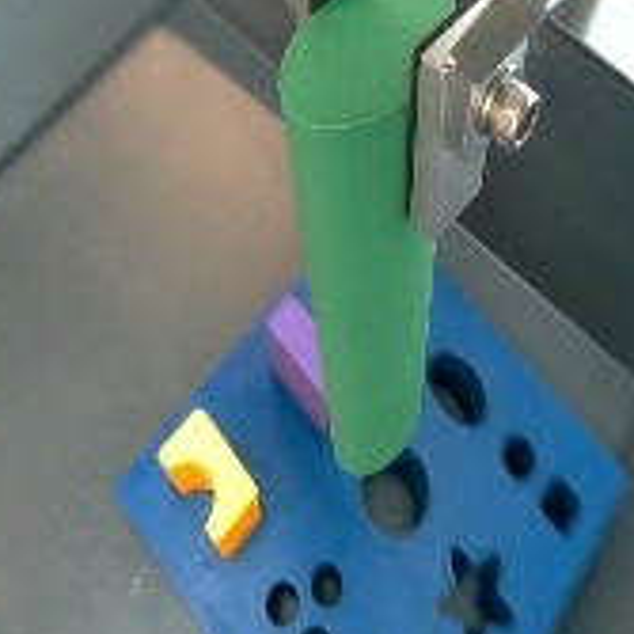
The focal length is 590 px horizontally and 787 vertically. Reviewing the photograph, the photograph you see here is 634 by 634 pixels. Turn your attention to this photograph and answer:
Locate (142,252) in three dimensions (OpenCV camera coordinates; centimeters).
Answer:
(-13.6, -3.8, 47.2)

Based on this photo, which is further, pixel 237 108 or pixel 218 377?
pixel 237 108

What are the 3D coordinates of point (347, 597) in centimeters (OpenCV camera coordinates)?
(1.8, 12.1, 35.0)

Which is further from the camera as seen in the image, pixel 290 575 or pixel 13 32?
pixel 13 32

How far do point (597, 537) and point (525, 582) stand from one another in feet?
0.18

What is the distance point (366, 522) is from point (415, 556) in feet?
0.11

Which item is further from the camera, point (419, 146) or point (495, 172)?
point (495, 172)

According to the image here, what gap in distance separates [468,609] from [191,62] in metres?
0.41

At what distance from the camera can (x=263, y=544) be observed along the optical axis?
358 mm

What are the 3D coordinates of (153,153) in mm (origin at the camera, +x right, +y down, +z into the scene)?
(-136, -103, 502)

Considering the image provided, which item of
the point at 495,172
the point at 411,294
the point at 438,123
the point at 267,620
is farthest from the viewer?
the point at 495,172

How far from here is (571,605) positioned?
389 millimetres

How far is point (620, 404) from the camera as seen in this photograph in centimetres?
44.2

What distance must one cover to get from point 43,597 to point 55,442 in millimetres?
75

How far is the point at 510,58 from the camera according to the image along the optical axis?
0.340 ft

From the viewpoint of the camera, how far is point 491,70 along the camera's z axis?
0.336 feet

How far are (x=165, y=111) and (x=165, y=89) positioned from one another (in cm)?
1.9

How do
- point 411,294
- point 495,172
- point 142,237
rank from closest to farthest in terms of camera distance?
point 411,294 → point 495,172 → point 142,237

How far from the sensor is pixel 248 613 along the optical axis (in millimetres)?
347

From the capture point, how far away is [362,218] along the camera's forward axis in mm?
131

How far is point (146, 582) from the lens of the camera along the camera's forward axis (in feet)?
1.31

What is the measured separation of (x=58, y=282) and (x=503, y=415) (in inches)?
13.15

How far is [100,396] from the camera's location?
43.6cm
